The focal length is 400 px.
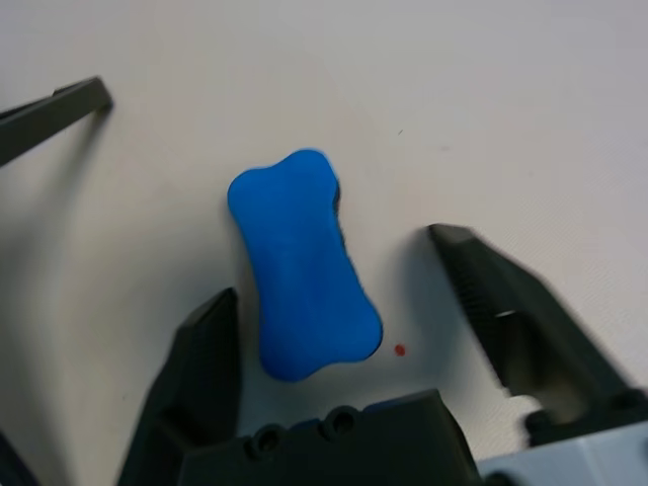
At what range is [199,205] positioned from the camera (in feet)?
0.485

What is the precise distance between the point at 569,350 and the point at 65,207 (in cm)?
16.7

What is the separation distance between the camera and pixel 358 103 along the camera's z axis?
5.82 inches

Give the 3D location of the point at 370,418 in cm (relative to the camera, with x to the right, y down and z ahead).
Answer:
(0.8, 2.9, 6.5)

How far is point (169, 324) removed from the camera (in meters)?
0.144

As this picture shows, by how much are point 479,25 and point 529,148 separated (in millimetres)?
50

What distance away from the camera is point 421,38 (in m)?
0.149

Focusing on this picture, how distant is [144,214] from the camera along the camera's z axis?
14.9cm

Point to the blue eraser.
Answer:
(301, 265)

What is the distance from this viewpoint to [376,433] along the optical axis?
0.062 metres

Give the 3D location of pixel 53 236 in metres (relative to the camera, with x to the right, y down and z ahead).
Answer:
(-0.102, -0.002, 0.151)

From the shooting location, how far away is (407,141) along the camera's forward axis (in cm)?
14.5

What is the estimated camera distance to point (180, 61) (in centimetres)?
15.5

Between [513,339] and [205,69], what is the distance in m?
0.141

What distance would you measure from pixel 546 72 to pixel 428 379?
0.119 m
